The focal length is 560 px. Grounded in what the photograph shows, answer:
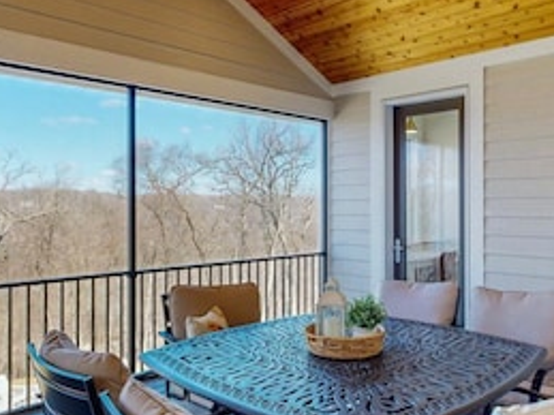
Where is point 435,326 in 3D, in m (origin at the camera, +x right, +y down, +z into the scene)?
(0.89, 0.66, 3.02)

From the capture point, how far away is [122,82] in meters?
4.28

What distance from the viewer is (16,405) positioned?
4.12m

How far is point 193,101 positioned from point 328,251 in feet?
6.95

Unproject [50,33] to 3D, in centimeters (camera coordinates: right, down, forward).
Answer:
(-150, -118, 393)

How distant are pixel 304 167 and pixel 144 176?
5.64 ft

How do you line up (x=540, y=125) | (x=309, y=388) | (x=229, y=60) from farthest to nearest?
(x=229, y=60), (x=540, y=125), (x=309, y=388)

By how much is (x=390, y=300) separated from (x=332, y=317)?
1144 millimetres

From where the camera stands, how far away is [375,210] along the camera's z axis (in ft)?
17.8

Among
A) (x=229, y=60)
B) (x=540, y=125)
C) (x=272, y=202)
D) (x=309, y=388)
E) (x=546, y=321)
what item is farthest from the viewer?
(x=272, y=202)

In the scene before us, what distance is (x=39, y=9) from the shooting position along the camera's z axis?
391 cm

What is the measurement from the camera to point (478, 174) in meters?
4.62

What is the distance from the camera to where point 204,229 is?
5.54m

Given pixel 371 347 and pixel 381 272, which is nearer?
pixel 371 347

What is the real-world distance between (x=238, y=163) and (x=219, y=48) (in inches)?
50.4

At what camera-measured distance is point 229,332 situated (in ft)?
9.79

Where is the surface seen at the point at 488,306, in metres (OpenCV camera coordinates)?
(1.30, 0.60, 3.27)

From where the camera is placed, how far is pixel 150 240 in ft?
16.7

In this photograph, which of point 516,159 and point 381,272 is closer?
point 516,159

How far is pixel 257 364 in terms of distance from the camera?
2.43m

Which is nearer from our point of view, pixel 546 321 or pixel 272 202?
pixel 546 321

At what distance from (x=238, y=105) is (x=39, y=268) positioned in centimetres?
216

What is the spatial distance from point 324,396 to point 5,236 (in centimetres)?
352
